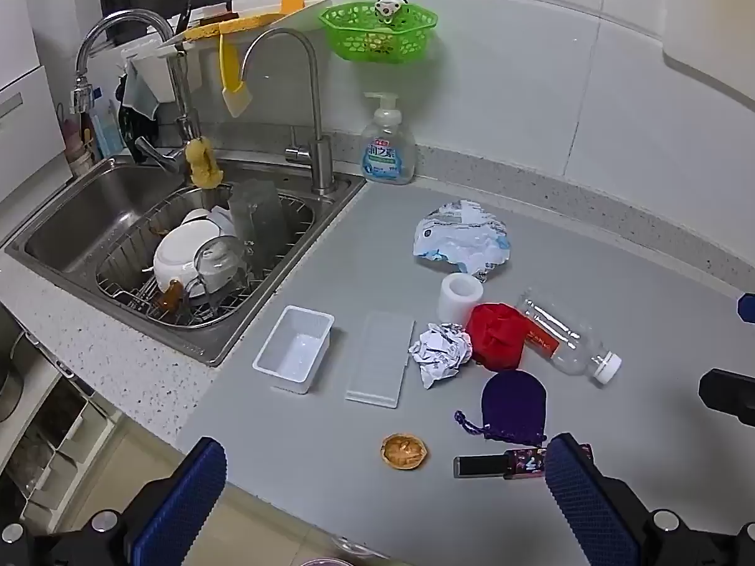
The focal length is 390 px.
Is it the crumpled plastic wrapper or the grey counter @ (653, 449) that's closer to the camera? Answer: the grey counter
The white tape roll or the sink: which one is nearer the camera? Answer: the white tape roll
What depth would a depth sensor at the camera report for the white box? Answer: 15 in
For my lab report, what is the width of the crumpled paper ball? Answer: 2 in
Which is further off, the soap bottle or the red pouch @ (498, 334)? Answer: the soap bottle
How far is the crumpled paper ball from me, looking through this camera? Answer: 14 in
